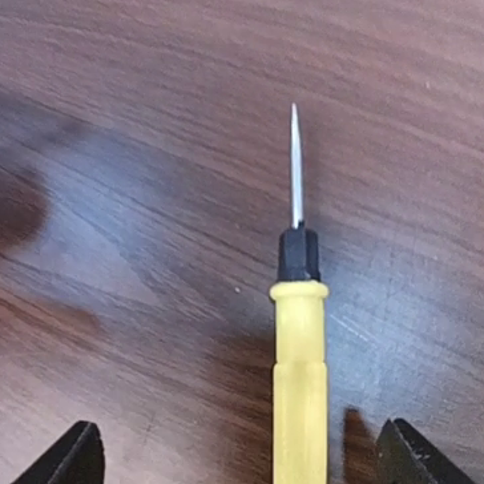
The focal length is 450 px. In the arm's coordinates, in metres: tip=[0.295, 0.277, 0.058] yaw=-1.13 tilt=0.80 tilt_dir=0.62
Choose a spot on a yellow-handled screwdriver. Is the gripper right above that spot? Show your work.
Yellow-handled screwdriver: at (299, 423)
Going straight down, the gripper lands at: (269, 423)
Offset right in the image ~ 0.011 m
Offset up in the image ~ 0.002 m
Image right, in the arm's axes = (cos(yaw), sin(yaw)) = (cos(-1.13), sin(-1.13)) = (0.427, -0.904)
Image up, in the arm's axes = (-sin(yaw), cos(yaw)) = (0.904, 0.427)
Move = offset right * image right + offset up * image up = 0.011 * (0.427, -0.904) + 0.002 * (0.904, 0.427) = (0.007, -0.009) m
New position = tip + move = (0.295, 0.277) + (0.007, -0.009) = (0.302, 0.268) m
Distance to move = sqrt(0.007**2 + (-0.009)**2) = 0.011 m
Lined up (within 0.02 m)? 0.011 < 0.02, so yes
